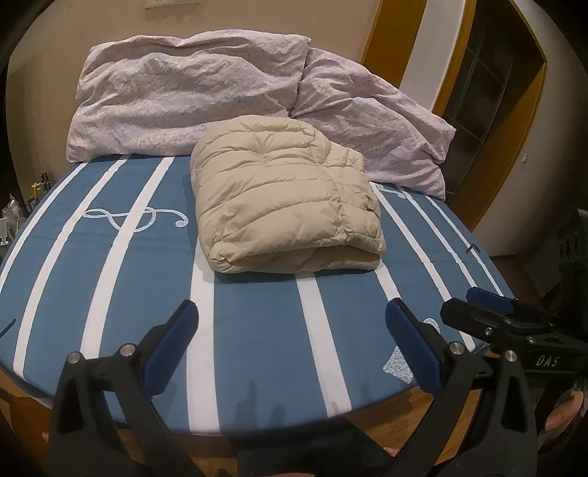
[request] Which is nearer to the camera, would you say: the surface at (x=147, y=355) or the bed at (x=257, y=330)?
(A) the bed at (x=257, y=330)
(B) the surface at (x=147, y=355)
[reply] (B) the surface at (x=147, y=355)
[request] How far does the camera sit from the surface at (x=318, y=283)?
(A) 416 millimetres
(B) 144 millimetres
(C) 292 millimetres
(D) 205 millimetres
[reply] (C) 292 millimetres
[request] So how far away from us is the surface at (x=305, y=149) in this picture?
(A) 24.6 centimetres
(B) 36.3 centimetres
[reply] (B) 36.3 centimetres
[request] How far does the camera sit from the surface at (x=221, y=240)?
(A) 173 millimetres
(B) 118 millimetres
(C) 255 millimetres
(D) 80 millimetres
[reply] (C) 255 millimetres
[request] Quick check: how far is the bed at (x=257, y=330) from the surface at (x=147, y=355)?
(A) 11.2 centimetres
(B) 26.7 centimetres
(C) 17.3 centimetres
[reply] (C) 17.3 centimetres
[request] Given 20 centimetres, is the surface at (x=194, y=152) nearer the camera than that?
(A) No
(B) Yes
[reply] (A) No
